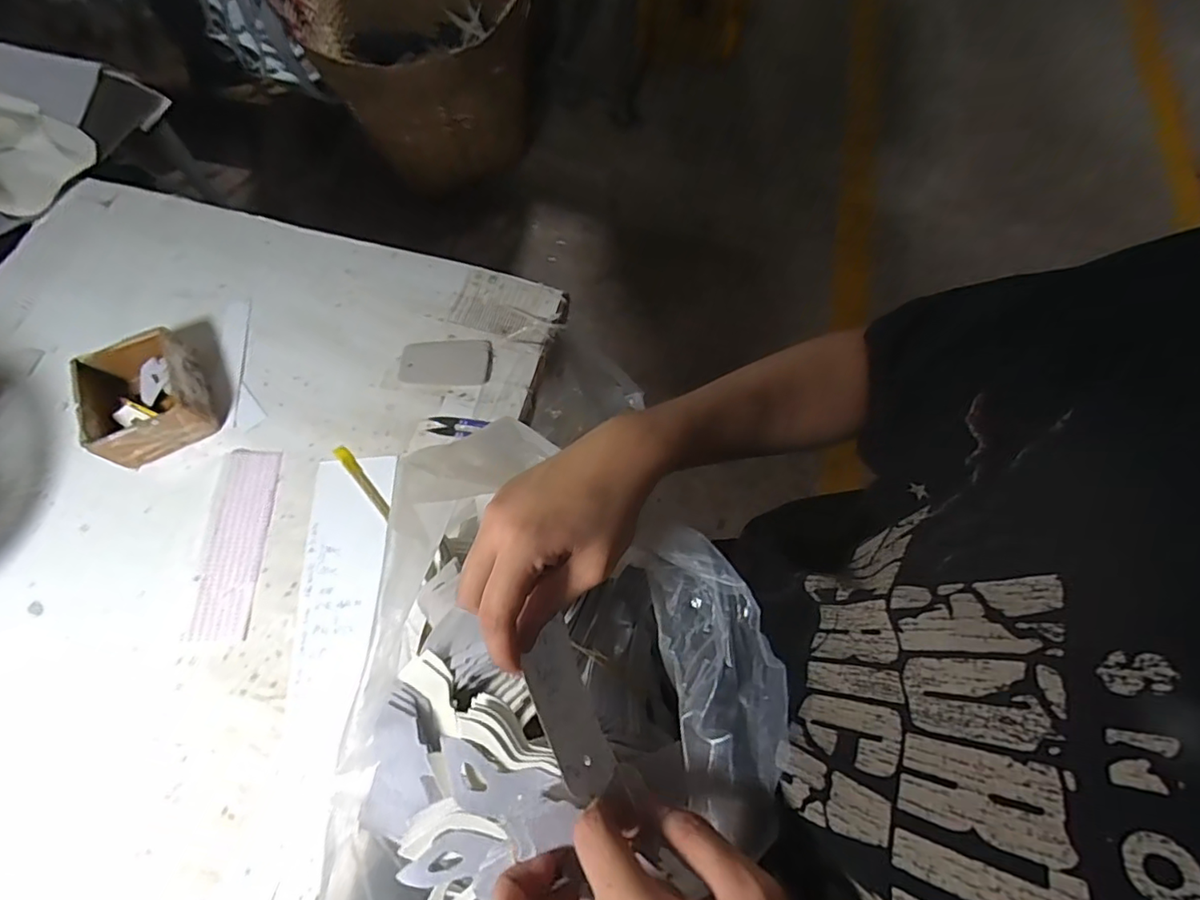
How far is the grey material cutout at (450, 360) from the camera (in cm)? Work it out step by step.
Edge pixels: (399, 363), (493, 363)
True size ≈ 11.5 cm
Size in the image = 493 - 399 = 94 px
Focal length ≈ 570 px
Distance from the camera = focal length * true size / size in the image = 570 * 11.5 / 94 = 69.7 cm
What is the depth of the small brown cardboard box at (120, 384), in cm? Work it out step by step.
Edge pixels: (79, 441), (212, 392)
True size ≈ 16.0 cm
Size in the image = sqrt((212 - 79)^2 + (441 - 392)^2) = 142 px
Distance from the camera = focal length * true size / size in the image = 570 * 16.0 / 142 = 64.2 cm
